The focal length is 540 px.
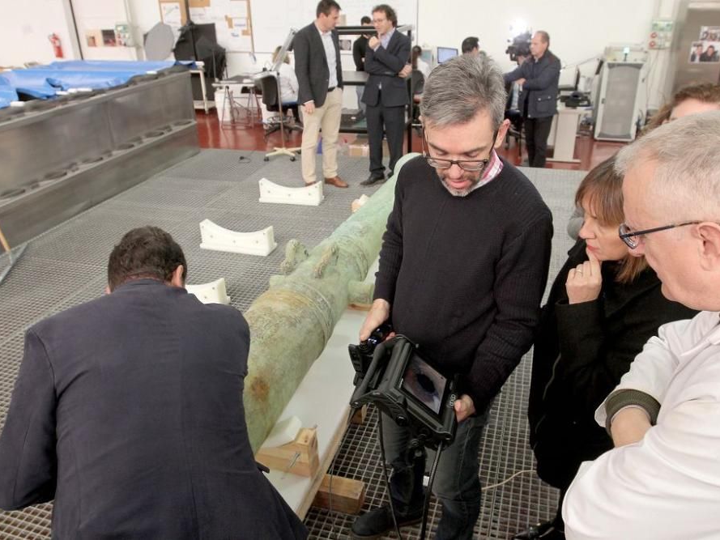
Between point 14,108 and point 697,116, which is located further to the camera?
point 14,108

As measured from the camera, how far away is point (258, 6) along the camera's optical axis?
9137 mm

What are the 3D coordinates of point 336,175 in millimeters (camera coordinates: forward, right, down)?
(5740, -249, -1007)

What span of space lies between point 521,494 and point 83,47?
11.2 metres

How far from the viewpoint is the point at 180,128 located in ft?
21.1

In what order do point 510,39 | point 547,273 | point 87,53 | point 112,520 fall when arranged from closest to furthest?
1. point 112,520
2. point 547,273
3. point 510,39
4. point 87,53

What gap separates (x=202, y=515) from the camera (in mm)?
1259

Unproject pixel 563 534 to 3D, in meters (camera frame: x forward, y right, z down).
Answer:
(1.85, 0.70, 0.91)

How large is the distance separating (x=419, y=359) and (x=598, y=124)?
7337 millimetres

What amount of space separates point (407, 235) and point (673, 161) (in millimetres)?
867

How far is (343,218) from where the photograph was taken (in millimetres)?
4814

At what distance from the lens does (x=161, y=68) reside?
6.14m

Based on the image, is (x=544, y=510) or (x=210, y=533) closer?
(x=210, y=533)

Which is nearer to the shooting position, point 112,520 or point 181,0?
point 112,520

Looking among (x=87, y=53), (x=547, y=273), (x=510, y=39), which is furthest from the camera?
(x=87, y=53)

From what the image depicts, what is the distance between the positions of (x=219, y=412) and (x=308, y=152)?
442cm

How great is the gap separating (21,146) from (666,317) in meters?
4.87

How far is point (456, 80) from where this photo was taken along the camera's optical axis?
51.3 inches

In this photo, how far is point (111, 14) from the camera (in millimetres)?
9828

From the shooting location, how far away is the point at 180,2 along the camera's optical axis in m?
9.47

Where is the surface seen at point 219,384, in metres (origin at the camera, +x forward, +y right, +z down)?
(1.33, -0.35, 0.28)

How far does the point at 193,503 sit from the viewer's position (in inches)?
49.1

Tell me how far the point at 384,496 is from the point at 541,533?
596 millimetres
